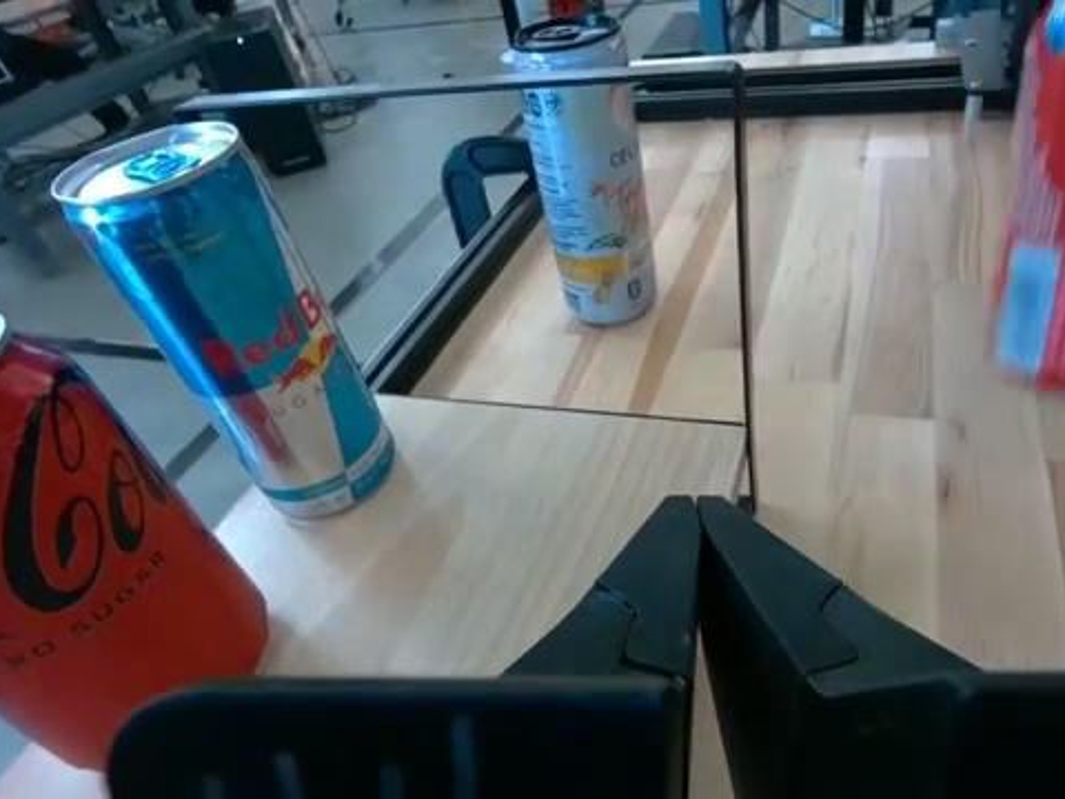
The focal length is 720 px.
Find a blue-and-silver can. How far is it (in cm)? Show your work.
Position in the image: (229, 322)
Edges: (130, 139), (355, 505)
Size in the image = √((355 - 130)² + (505 - 139)²) = 430 px
True size ≈ 14.1 cm
Distance = focal length × true size / size in the image = 720 × 14.1 / 430 = 23.6 cm
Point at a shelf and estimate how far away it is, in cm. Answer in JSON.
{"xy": [562, 480], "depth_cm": 27.7}
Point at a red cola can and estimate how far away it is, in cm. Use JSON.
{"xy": [41, 564], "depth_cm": 16.2}
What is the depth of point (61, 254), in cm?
290.6
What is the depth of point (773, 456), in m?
0.33
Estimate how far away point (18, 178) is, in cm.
300.3
